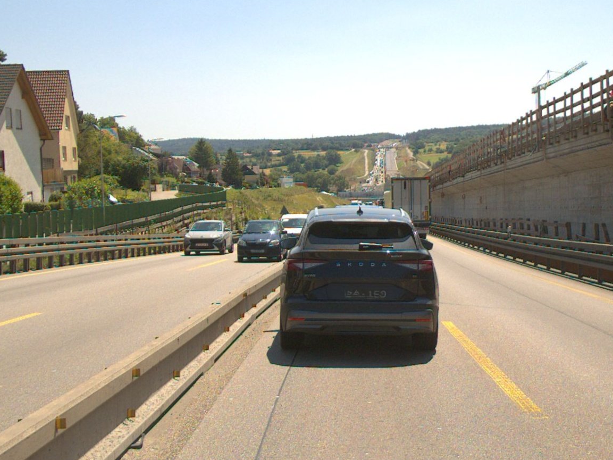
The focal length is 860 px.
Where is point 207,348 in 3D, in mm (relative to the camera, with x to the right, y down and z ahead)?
(-981, 1127, 8667)

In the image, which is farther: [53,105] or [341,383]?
[53,105]

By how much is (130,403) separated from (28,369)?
3439mm

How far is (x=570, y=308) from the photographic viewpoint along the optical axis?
14.4 metres

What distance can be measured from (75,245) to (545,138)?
20.3m

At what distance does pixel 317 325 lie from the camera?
8.84 meters

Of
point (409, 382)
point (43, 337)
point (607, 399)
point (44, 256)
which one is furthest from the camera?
point (44, 256)

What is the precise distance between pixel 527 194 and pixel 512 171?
1467mm

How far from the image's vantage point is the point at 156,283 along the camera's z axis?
20695 mm

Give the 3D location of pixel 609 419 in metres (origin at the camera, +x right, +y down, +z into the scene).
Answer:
(2.33, 1.39, 6.50)

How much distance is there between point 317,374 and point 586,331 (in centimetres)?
481

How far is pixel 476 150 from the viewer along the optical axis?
5799 centimetres

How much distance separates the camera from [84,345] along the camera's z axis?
34.7 ft

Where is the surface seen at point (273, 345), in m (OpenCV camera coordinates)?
(-0.39, 1.32, 10.34)

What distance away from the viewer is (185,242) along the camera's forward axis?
156 feet

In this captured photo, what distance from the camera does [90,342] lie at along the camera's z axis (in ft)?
35.4

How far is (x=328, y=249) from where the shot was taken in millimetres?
8949

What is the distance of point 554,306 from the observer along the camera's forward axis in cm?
1485

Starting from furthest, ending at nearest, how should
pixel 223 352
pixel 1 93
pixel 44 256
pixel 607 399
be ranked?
1. pixel 1 93
2. pixel 44 256
3. pixel 223 352
4. pixel 607 399

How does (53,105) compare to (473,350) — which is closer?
(473,350)

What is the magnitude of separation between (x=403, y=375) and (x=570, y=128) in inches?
1058

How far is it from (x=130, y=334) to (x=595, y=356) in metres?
5.94

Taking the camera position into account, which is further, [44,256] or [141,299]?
[44,256]
